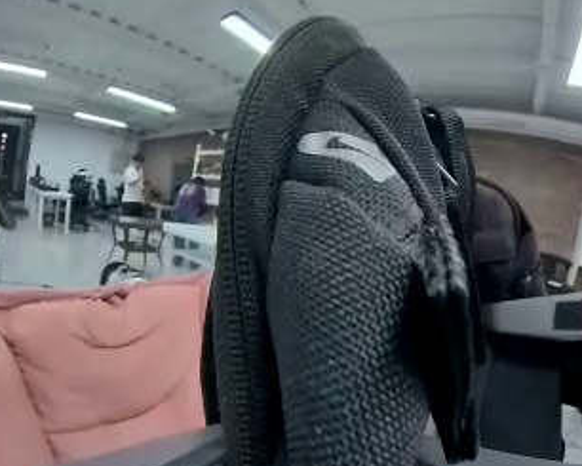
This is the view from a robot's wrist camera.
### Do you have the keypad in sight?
No

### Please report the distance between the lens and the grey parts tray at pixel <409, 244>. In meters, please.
I can't see the grey parts tray here.

### Depth to point <514, 52>, please. In meters, please.
Roughly 2.07 metres

### What's the camera's distance to point <67, 284> (meters)?
Roughly 2.42 metres

